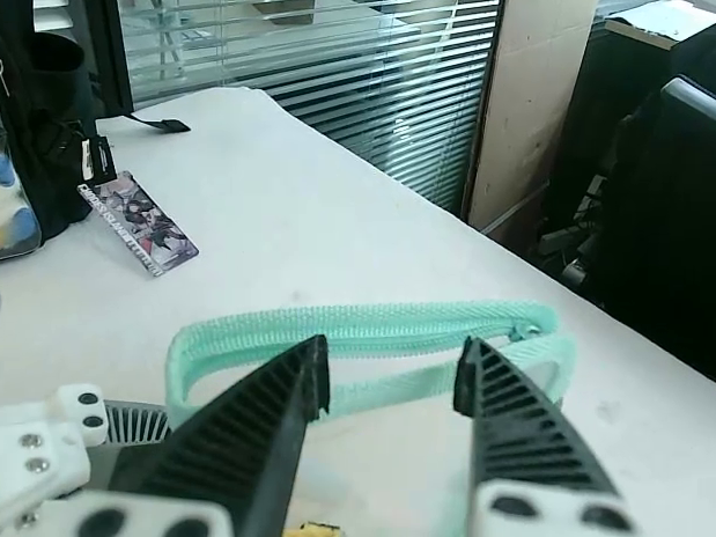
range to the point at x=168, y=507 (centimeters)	8
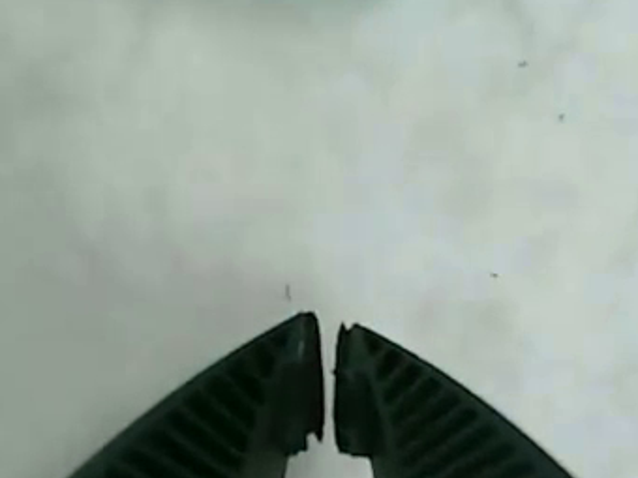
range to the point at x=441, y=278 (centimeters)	17
